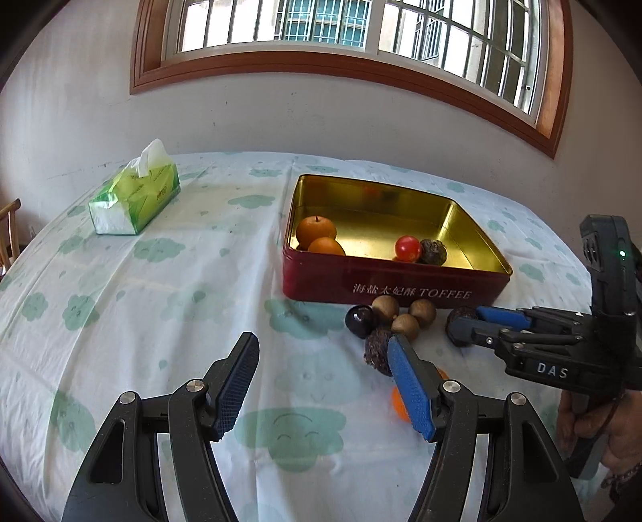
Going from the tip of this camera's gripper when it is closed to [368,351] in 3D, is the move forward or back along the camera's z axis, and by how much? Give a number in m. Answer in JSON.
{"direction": "forward", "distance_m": 0.028}

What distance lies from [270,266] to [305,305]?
5.8cm

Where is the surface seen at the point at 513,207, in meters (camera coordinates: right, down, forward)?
(0.574, -0.193, 0.558)

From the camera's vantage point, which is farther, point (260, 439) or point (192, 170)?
point (192, 170)

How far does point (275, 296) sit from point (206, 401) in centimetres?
14.7

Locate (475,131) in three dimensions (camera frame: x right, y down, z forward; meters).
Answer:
(0.482, -0.441, 0.572)

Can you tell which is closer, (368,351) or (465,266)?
(368,351)

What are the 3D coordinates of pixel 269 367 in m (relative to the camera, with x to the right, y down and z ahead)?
(-0.037, 0.066, 0.160)

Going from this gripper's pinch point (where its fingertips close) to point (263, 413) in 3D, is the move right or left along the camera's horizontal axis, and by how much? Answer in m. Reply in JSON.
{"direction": "left", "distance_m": 0.037}

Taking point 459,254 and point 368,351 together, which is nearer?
point 368,351

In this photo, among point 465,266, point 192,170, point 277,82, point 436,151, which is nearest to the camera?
point 465,266

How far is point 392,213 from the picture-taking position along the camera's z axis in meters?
0.351

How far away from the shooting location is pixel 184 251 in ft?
0.792

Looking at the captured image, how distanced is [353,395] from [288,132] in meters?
0.676

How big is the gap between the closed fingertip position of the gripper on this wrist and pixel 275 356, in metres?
0.057

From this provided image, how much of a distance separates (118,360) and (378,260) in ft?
0.730

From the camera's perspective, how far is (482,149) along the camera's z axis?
60.7 cm

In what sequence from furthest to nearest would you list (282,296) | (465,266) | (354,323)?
(465,266) → (282,296) → (354,323)

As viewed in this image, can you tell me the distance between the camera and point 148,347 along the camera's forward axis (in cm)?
15.1

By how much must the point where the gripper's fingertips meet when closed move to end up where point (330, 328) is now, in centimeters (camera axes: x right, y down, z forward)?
(0.7, 1.0, 6.4)

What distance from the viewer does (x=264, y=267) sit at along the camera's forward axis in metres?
0.236

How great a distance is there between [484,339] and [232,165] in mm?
511

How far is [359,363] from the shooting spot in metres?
0.173

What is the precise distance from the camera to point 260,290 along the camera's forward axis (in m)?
0.213

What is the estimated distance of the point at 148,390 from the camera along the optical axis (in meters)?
0.126

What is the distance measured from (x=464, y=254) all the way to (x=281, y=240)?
0.247 metres

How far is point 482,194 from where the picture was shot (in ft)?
1.838
